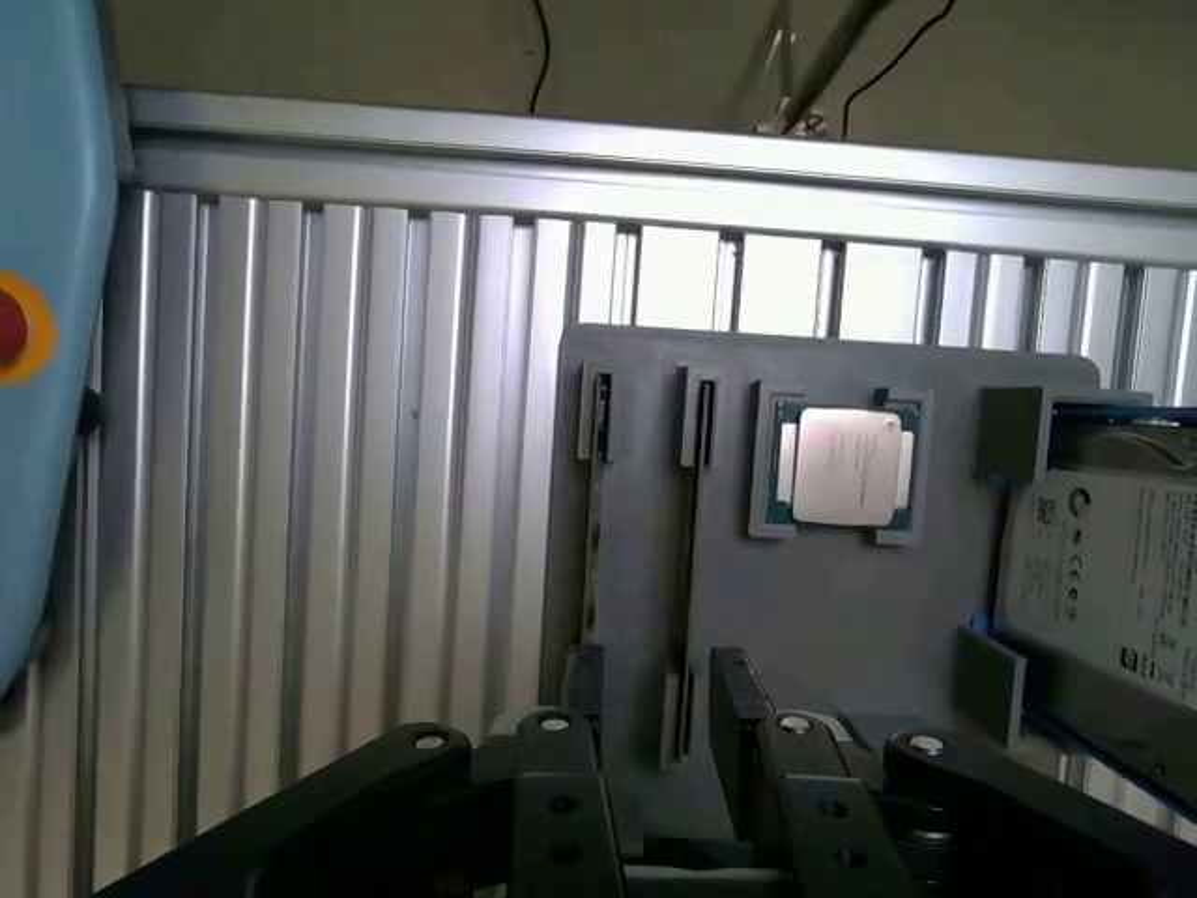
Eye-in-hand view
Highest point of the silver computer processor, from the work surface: 0.9 in
